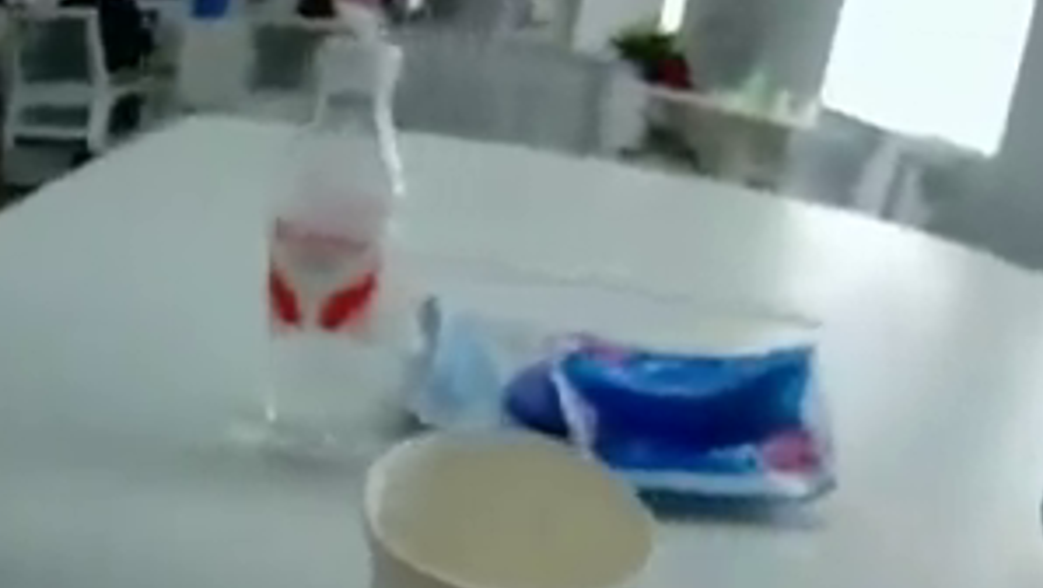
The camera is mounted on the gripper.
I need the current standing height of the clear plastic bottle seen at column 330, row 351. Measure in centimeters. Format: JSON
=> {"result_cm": 17.1}
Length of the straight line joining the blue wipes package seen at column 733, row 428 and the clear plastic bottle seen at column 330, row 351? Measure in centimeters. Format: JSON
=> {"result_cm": 19.2}
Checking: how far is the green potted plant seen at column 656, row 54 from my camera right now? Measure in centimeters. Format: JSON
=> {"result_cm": 338.4}
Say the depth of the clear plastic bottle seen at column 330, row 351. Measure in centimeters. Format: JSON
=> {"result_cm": 29.6}
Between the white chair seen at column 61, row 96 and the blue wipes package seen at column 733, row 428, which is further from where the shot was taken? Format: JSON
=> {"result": "white chair"}
